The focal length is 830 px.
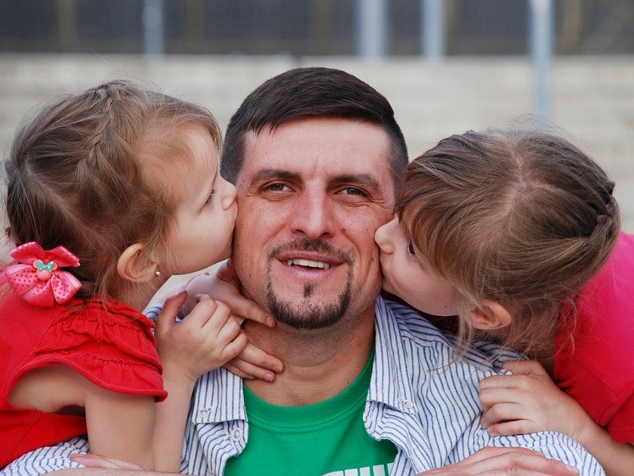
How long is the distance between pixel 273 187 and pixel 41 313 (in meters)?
0.78

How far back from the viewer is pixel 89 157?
2.05m

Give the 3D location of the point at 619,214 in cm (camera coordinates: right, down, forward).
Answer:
(80, -6, 220)

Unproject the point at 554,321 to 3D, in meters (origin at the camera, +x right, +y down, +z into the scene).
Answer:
(0.65, 0.23, 2.28)

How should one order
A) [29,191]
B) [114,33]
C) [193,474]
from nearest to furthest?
1. [29,191]
2. [193,474]
3. [114,33]

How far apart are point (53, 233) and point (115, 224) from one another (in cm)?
16

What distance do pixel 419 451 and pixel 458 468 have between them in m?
0.25

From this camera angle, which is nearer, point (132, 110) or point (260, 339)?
point (132, 110)

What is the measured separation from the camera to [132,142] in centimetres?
211

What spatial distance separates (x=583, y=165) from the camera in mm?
2166

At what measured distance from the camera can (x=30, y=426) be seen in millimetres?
2134

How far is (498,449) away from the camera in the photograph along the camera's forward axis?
2234 millimetres

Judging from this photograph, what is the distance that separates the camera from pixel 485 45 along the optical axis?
1380cm

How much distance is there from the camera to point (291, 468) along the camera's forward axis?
95.6 inches

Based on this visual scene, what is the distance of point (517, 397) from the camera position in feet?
7.58

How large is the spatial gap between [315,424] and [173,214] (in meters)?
0.79

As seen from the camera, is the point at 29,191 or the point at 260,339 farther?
the point at 260,339

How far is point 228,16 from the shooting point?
540 inches

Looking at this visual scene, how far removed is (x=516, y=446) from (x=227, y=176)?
1.20m

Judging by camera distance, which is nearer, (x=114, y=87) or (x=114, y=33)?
(x=114, y=87)

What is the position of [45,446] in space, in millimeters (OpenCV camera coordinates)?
(-713, 548, 2166)

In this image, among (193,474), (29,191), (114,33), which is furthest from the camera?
(114,33)

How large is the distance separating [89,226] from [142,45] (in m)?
11.9
